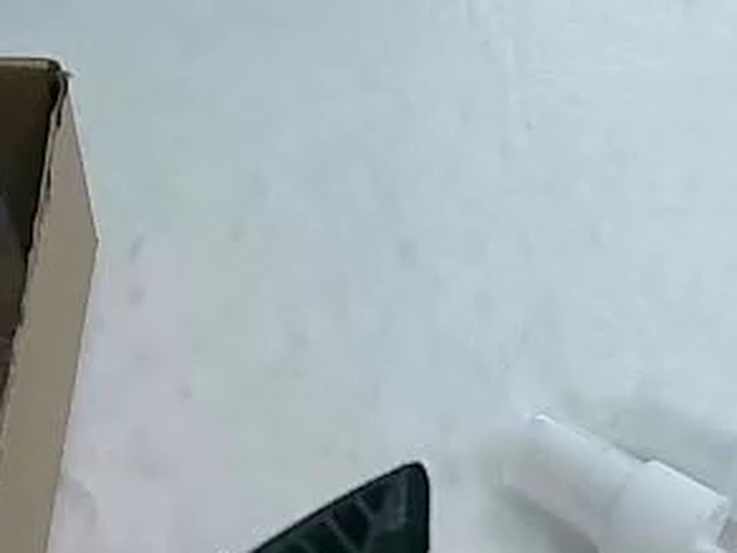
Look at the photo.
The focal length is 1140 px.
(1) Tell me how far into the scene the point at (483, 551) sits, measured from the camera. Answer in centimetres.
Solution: About 22.3 cm
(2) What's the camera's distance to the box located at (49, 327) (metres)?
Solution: About 0.222 m
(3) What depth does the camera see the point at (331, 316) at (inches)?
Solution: About 10.4 in
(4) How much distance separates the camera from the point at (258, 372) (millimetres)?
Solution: About 252 mm
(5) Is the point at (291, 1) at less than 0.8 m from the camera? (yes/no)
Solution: Yes
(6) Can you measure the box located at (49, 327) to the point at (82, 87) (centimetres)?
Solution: About 11.5 cm
